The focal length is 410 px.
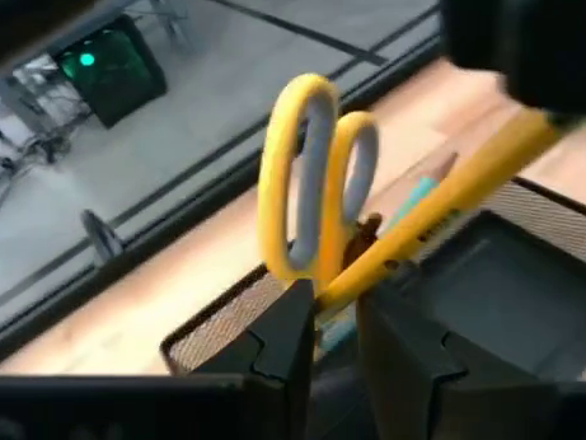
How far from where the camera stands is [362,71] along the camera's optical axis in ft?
6.68

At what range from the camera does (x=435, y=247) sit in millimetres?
276

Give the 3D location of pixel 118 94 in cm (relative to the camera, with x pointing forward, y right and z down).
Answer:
(258.3, -108.2, -77.8)

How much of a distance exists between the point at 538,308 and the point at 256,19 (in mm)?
3117

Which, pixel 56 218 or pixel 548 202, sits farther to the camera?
pixel 56 218

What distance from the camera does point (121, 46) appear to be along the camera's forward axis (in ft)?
8.12

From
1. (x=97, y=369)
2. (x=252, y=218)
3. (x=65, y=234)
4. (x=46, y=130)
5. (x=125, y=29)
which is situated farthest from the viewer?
(x=46, y=130)

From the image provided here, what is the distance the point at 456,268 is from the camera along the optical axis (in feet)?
0.85

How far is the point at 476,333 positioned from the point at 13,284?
2184mm

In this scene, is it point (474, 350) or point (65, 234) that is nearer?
point (474, 350)

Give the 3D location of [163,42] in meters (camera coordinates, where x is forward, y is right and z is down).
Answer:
(3.217, -1.003, -1.372)

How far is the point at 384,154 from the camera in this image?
14.11 inches

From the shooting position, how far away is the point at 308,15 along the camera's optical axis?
2648 millimetres

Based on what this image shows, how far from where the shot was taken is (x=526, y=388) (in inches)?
1.50

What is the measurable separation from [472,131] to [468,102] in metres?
0.04

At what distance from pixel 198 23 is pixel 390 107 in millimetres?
3303

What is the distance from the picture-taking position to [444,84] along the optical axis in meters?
0.40
